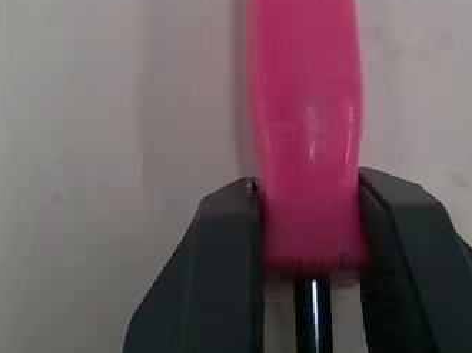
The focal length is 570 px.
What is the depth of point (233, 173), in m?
0.116
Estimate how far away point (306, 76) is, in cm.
9.3
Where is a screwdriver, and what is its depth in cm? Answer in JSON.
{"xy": [301, 72], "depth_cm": 9.4}
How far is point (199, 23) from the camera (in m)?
0.134
